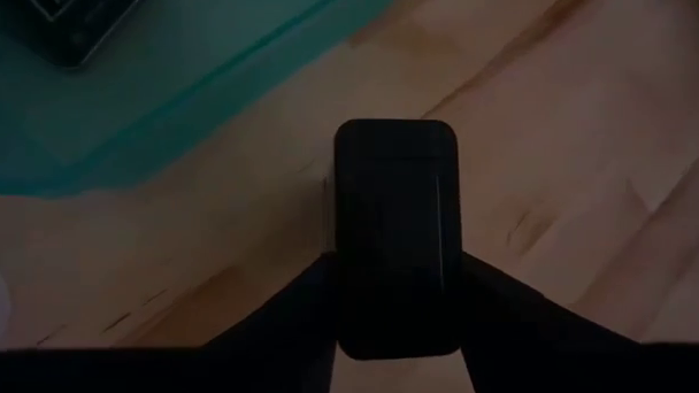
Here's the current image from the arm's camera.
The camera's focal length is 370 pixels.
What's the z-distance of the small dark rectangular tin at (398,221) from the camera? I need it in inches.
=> Depth: 3.5 in.
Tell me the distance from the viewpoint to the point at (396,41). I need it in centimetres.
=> Depth: 19.3 cm.
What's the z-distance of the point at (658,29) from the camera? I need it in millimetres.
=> It's 255 mm away.
